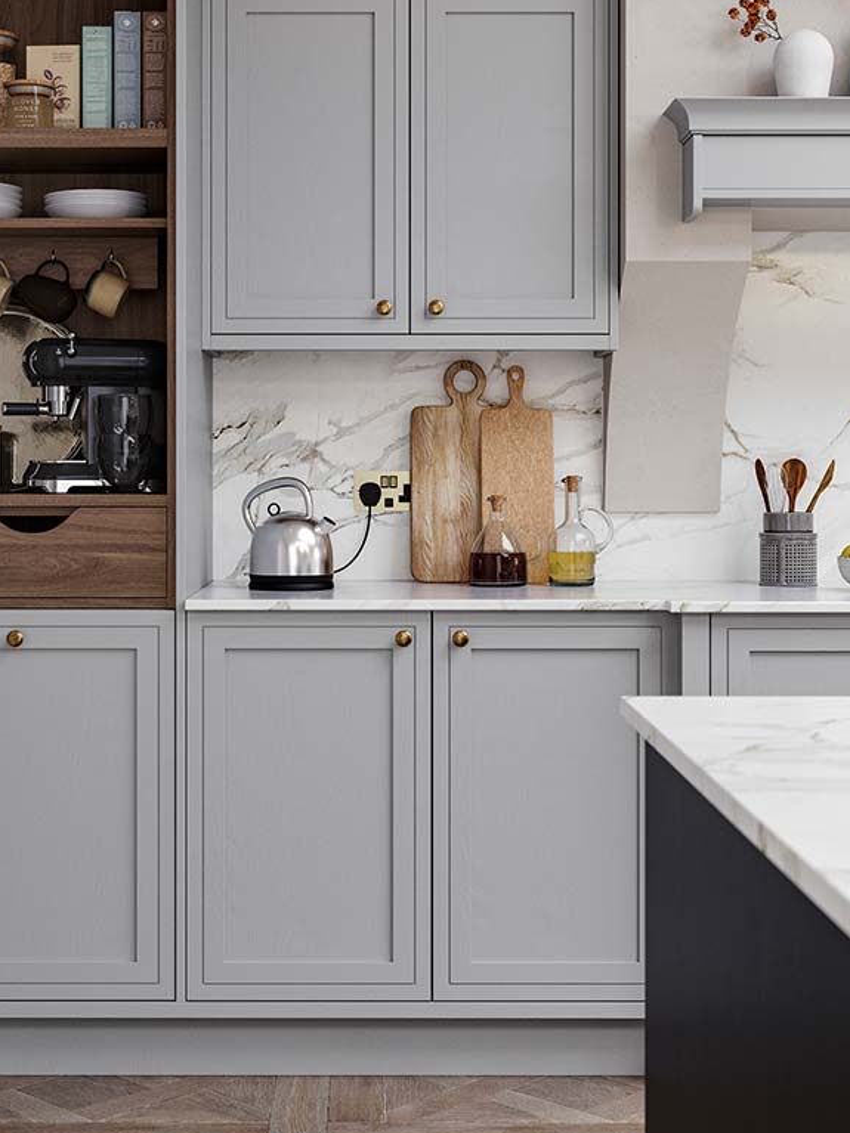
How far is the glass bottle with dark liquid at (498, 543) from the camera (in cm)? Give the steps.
Edges: (497, 494), (496, 587)
True span ≈ 20.3 cm
Span in pixels = √((497 - 496)² + (587 - 494)²) = 93 px
Focal length ≈ 1470 px
Distance = focal length × true span / span in pixels = 1470 × 20.3 / 93 = 320.9 cm
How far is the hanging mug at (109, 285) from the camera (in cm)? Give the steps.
Edges: (119, 261), (93, 312)
True span ≈ 12.5 cm
Span in pixels = √((119 - 93)² + (312 - 261)²) = 57 px
Distance = focal length × true span / span in pixels = 1470 × 12.5 / 57 = 322.4 cm
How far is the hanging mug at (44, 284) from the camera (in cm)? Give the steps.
Edges: (66, 263), (29, 313)
True span ≈ 13.6 cm
Span in pixels = √((66 - 29)² + (313 - 263)²) = 62 px
Distance = focal length × true span / span in pixels = 1470 × 13.6 / 62 = 322.5 cm
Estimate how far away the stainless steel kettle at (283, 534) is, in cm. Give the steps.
Edges: (287, 476), (287, 591)
True span ≈ 24.2 cm
Span in pixels = 591 - 476 = 115 px
Distance = focal length × true span / span in pixels = 1470 × 24.2 / 115 = 309.3 cm
